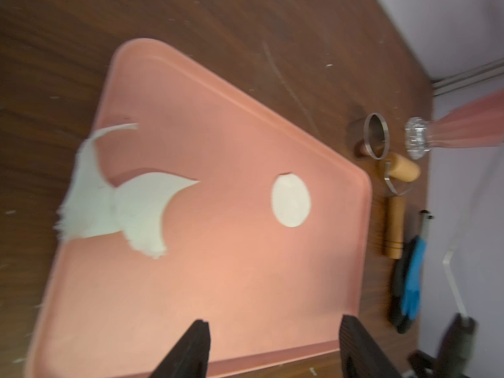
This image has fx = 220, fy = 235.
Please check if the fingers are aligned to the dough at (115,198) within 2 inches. Nope
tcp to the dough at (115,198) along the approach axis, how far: Moving straight along its axis, the tool tip reaches the level of the dough at (115,198) after 4 inches.
